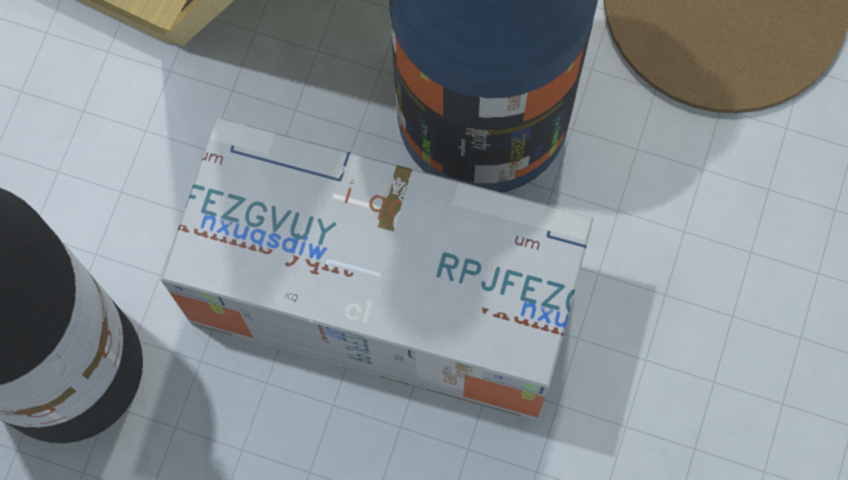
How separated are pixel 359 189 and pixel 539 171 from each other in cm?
9.7

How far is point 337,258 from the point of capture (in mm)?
536

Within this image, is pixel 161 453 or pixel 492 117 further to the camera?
pixel 161 453

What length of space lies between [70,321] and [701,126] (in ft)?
0.888

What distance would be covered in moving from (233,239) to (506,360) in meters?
0.104

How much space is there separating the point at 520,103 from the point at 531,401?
11.0 centimetres

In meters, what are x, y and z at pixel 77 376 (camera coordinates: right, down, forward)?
(-0.116, 0.046, 0.517)

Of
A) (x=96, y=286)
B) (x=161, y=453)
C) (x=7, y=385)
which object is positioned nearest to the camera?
(x=7, y=385)

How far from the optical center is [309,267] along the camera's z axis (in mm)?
535

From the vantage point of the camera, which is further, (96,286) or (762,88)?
(762,88)

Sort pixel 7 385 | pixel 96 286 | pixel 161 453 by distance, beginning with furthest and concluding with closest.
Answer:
1. pixel 161 453
2. pixel 96 286
3. pixel 7 385

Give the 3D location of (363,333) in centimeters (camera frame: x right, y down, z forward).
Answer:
(-2.1, 3.2, 52.8)

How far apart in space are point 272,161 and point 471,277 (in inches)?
3.21

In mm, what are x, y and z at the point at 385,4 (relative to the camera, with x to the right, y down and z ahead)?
(-16, -97, 637)

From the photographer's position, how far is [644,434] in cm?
58.8

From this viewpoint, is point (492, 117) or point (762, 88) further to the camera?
point (762, 88)

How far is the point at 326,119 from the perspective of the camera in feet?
2.047

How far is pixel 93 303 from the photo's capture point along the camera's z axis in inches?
20.16

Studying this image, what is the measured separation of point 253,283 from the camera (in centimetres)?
53.4

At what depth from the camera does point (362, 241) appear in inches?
21.15

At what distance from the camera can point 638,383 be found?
593 mm

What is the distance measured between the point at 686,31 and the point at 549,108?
11.5cm

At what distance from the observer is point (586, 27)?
1.640ft
